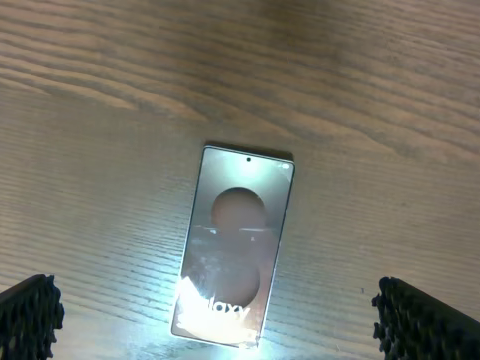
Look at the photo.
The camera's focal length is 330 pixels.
Q: How far left or right should I steer the arm to line up with the phone at [244, 184] in mm?
A: right 16 mm
Q: Along the gripper's axis, how far is the phone at [244, 184] ahead of the jaws in mm?
A: around 166 mm
